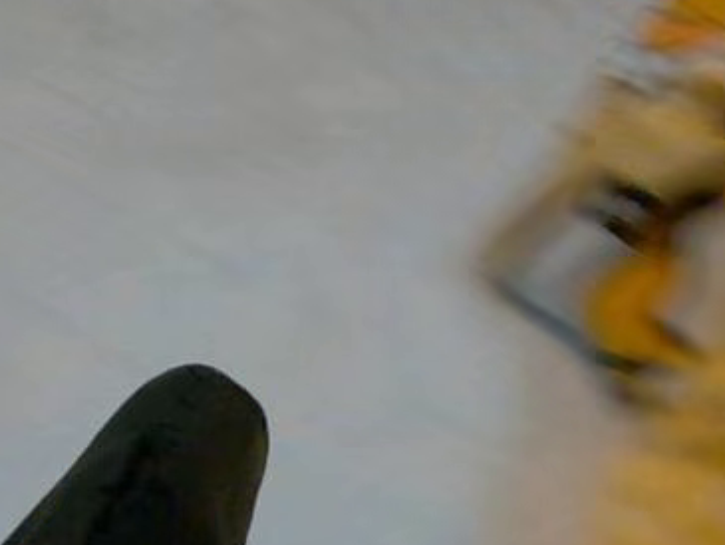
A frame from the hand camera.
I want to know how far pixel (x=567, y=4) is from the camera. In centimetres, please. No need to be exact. 66 centimetres
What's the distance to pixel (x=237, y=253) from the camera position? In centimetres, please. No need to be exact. 43 centimetres
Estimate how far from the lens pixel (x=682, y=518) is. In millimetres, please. 232 millimetres
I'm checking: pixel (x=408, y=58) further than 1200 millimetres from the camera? No
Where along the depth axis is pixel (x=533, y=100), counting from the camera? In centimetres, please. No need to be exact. 53 centimetres
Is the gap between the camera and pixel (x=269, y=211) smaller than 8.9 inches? No
